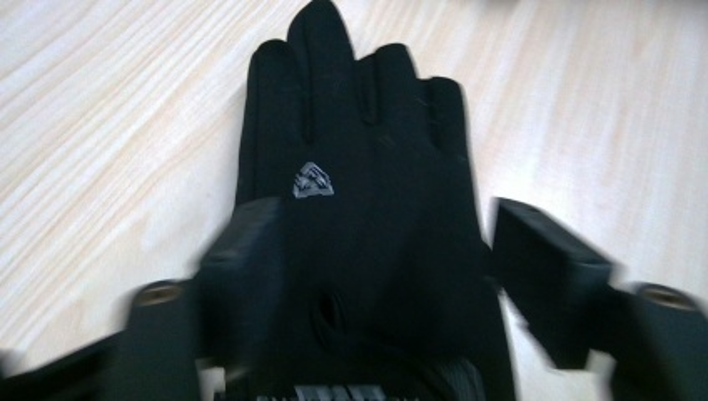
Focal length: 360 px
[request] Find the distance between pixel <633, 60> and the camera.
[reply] Estimated at 8.6 inches.
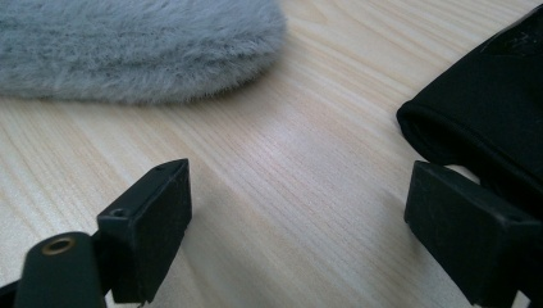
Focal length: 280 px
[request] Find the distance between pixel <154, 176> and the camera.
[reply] Estimated at 2.9 inches.
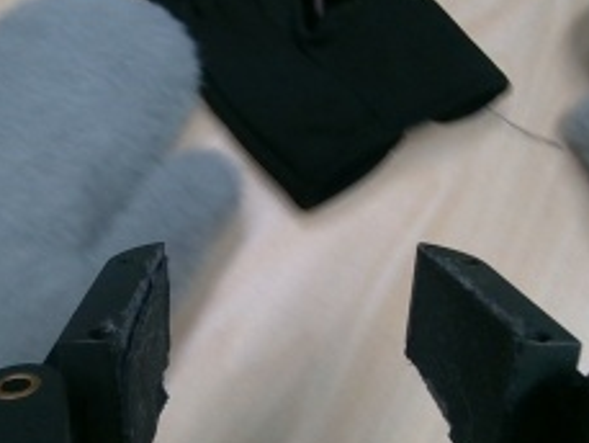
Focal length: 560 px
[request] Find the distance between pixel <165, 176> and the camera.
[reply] Estimated at 6.8 inches.
